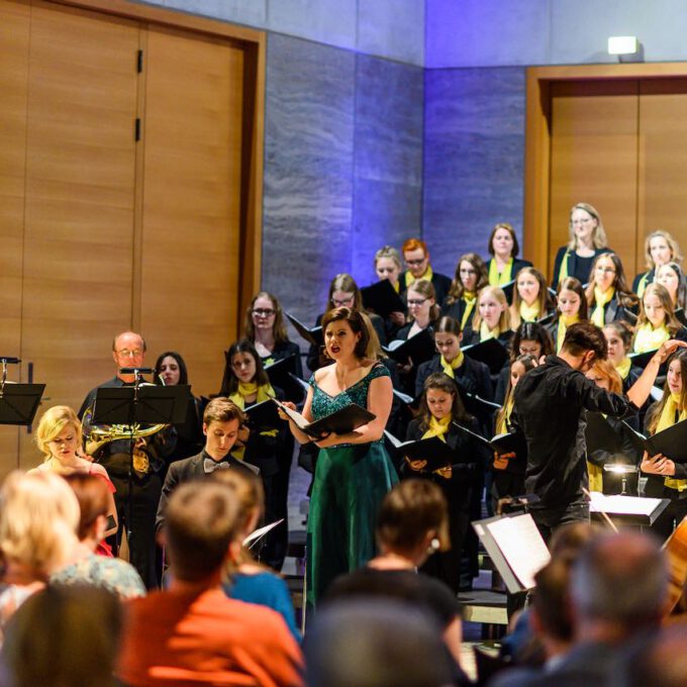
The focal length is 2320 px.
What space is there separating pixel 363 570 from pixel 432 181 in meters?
14.6

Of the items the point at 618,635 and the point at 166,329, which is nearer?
the point at 618,635

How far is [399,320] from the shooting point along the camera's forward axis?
1564 cm

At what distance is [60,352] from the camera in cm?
1545

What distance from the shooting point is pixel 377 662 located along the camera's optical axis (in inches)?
112

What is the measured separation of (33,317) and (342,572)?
5918 mm

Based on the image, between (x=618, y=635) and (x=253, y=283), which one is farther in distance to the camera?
(x=253, y=283)

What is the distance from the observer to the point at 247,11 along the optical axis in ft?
55.9

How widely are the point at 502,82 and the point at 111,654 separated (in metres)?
15.8

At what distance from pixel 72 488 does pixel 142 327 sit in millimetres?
10591

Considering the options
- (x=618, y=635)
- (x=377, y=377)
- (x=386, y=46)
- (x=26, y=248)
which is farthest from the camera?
(x=386, y=46)

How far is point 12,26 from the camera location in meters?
15.0

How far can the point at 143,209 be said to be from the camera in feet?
53.5

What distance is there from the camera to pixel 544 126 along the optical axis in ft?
63.9

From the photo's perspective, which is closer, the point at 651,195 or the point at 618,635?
the point at 618,635

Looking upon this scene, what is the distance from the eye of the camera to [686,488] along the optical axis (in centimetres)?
1107

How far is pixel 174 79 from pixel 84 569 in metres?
11.3

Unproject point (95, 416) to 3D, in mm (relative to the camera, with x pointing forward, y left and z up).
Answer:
(10690, 1141, -337)

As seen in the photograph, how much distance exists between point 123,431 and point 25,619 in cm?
810

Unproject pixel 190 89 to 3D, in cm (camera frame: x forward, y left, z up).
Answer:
(1676, 110, 183)

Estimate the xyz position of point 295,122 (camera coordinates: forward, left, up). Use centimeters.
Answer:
(1749, 36, 166)

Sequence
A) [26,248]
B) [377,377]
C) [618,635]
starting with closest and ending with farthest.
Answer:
[618,635] → [377,377] → [26,248]

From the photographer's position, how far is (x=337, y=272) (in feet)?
58.8
